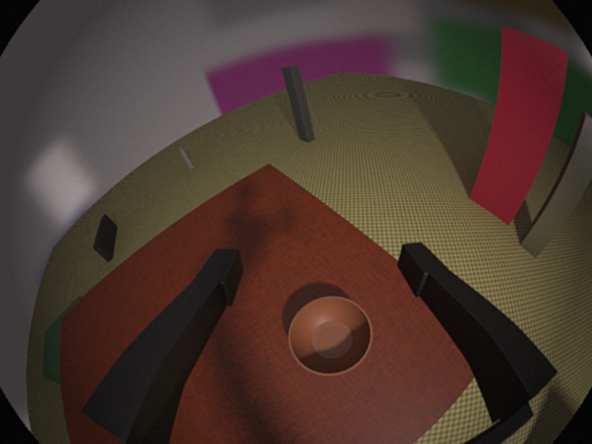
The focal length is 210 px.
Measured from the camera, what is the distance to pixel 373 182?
141.6 centimetres

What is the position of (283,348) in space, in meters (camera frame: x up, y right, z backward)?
(-0.204, -0.021, -0.298)

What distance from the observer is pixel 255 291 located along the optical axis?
38.1 centimetres

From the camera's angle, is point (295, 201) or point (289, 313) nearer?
point (289, 313)

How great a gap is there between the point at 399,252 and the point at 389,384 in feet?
2.957

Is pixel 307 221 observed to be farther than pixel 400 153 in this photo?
No

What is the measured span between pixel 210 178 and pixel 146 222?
833mm

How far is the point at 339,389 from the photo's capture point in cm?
23.5

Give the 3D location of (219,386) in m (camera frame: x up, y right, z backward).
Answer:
(-0.279, -0.130, -0.263)

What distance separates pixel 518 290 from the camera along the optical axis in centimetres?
62.8

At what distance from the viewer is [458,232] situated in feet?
3.223

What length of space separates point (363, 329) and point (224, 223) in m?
0.417

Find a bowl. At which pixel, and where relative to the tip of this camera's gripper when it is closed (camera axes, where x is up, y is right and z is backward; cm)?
(330, 335), offset (-16.0, 4.2, -19.6)

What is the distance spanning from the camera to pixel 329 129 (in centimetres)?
214.9

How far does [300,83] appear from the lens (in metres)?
1.599

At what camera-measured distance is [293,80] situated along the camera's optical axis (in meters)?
1.551

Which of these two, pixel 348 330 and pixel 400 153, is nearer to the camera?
pixel 348 330

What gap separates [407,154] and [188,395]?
77.22 inches
